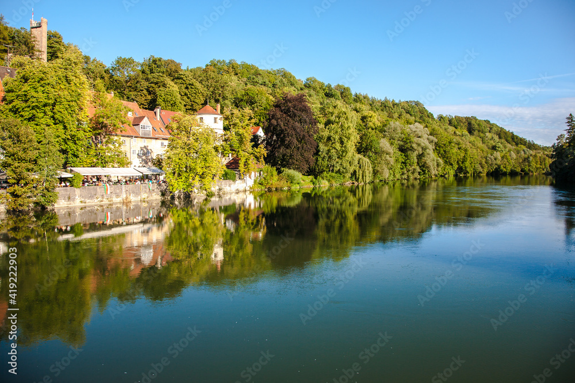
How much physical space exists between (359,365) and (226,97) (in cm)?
6908

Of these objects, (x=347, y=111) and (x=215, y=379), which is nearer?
(x=215, y=379)

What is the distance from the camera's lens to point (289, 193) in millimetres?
46281

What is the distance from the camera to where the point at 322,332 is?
10.1 meters

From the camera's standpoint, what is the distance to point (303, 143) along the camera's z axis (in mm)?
52906

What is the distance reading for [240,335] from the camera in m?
9.98

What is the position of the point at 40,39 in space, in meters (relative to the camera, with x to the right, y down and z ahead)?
(-30.72, -18.96, 49.00)

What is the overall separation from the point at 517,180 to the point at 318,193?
172ft

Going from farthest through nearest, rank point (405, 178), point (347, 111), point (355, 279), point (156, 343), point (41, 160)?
point (405, 178)
point (347, 111)
point (41, 160)
point (355, 279)
point (156, 343)

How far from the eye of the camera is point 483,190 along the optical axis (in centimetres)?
5062

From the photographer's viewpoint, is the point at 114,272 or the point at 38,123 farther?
the point at 38,123

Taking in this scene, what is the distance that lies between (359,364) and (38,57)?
49925mm

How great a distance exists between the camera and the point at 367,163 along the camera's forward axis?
60719 mm

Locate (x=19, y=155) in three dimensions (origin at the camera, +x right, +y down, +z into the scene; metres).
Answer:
(-17.53, -2.37, 25.80)

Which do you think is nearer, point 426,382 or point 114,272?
point 426,382

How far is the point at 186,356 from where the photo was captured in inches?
356

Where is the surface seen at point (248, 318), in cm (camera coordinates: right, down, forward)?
(-109, 352, 1086)

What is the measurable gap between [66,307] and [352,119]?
52.1 meters

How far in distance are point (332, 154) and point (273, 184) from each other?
420 inches

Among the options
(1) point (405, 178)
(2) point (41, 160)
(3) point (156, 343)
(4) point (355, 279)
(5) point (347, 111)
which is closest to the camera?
(3) point (156, 343)

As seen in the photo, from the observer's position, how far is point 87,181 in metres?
35.3

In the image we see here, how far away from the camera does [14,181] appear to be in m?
26.2

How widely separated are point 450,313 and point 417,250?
7.30 m
